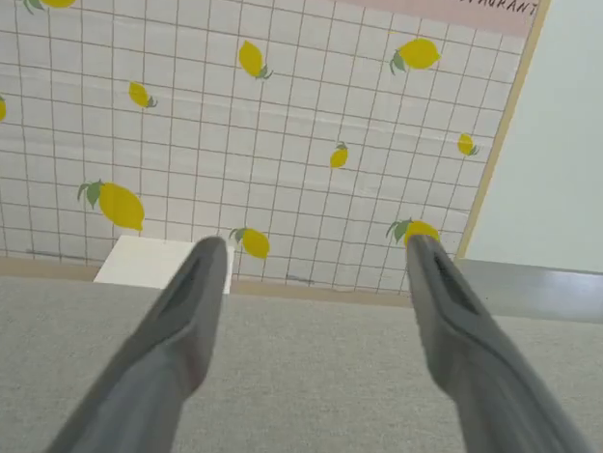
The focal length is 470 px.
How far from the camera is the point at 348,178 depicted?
0.910 m

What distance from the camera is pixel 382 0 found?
0.780 metres

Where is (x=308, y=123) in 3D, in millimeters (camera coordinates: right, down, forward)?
(12, -189, 857)

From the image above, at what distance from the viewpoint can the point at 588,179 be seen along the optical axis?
1.165 metres

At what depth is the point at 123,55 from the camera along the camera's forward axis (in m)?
0.775

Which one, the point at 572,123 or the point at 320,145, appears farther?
the point at 572,123

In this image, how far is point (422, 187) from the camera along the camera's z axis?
0.933 m

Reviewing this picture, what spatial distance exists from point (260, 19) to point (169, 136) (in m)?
0.257

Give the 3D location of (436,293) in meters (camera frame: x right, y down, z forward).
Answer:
(0.028, 0.014, 0.098)

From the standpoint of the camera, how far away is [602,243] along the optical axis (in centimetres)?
125.4

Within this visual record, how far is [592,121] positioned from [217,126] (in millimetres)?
876

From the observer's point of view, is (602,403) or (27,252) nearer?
(602,403)

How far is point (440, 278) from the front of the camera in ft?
0.337

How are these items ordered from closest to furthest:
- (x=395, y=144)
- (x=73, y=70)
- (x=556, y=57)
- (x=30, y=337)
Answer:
(x=30, y=337), (x=73, y=70), (x=395, y=144), (x=556, y=57)

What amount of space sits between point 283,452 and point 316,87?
2.209ft

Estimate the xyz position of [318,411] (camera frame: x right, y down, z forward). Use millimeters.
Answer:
(11, 120, 307)

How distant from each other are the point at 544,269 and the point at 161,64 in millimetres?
1105

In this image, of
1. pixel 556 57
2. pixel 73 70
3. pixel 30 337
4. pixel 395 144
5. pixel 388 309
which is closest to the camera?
pixel 30 337

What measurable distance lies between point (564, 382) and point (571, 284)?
1133mm

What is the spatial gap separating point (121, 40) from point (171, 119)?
0.490 feet

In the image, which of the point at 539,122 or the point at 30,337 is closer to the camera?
the point at 30,337

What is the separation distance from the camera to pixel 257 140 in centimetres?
86.3

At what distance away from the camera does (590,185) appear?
3.849ft
